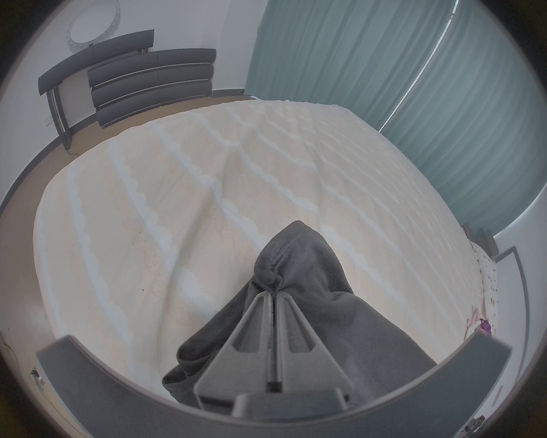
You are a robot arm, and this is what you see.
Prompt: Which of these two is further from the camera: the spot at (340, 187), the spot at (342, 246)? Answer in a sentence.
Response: The farther one is the spot at (340, 187).

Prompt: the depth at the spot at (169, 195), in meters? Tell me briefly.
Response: About 0.142 m from the camera.

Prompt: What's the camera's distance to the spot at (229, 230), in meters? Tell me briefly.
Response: 0.143 m.

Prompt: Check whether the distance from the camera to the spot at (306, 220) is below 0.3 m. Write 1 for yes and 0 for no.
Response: 1

